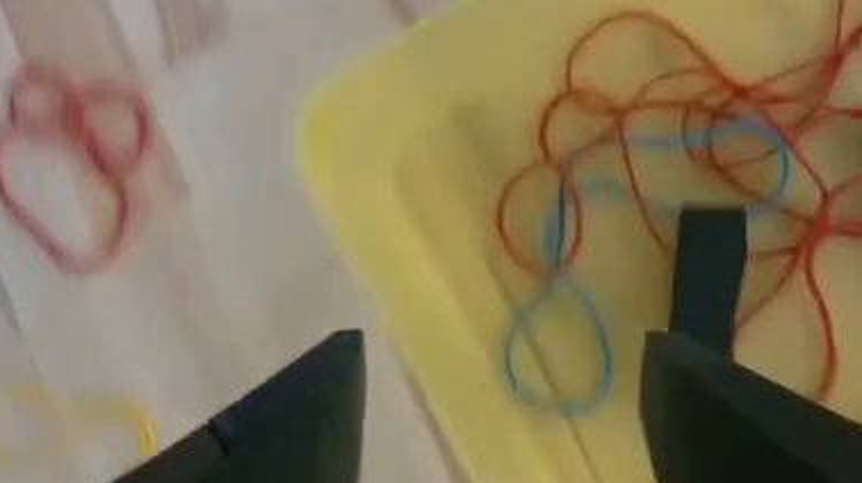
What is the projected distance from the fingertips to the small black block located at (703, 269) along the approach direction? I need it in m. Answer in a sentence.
Ignoring sideways offset, the small black block located at (703, 269) is ahead of the fingertips along the gripper's axis by 0.11 m.
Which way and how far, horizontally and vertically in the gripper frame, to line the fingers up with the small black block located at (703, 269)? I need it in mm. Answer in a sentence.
The sideways and vertical offset from the gripper's axis to the small black block located at (703, 269) is 67 mm right and 31 mm down.
